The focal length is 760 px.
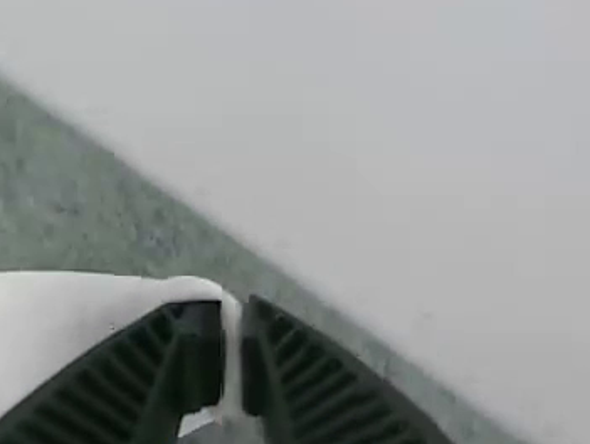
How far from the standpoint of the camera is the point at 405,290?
17.07 inches

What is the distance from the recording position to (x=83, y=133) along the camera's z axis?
362 mm

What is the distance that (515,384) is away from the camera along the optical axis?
49.3 cm

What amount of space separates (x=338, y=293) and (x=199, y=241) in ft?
0.315

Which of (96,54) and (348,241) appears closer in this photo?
(96,54)

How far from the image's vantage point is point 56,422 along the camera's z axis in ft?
0.311

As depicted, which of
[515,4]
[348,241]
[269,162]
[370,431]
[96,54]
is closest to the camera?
[370,431]

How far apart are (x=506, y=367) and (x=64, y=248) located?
0.285 m

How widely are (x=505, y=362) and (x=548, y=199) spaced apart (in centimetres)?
14.8

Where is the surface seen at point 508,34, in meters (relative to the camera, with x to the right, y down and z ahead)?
(0.084, -0.074, 0.299)

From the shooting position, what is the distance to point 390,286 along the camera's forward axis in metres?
0.433

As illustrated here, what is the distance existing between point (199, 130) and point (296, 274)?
0.375 feet

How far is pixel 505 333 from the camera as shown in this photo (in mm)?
453

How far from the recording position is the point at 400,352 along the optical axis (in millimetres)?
479

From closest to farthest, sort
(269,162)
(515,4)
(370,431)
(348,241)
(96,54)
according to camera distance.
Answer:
(370,431)
(515,4)
(96,54)
(269,162)
(348,241)

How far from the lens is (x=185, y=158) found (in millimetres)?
373

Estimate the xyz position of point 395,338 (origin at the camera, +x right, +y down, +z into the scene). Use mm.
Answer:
(61, 71, 470)

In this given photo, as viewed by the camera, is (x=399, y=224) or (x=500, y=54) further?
(x=399, y=224)

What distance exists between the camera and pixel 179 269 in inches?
14.77

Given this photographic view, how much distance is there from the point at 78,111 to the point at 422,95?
0.161 metres

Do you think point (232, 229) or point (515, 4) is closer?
point (515, 4)

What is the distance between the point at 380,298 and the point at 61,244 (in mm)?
192

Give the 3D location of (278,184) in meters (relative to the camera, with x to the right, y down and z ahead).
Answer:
(-0.008, -0.019, 0.380)
